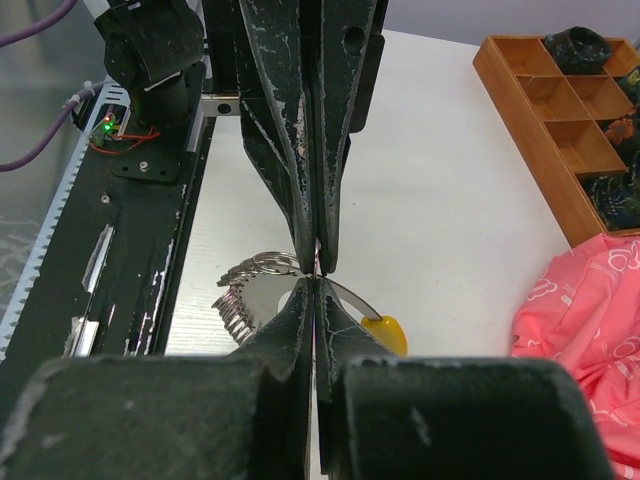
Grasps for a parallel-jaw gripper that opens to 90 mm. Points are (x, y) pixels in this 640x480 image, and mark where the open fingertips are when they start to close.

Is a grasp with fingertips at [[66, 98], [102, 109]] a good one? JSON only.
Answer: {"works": false, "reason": "off_balance"}

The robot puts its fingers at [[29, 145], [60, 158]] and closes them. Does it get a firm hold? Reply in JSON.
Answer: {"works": true}

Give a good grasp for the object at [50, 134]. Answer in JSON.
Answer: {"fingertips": [[42, 130], [68, 138]]}

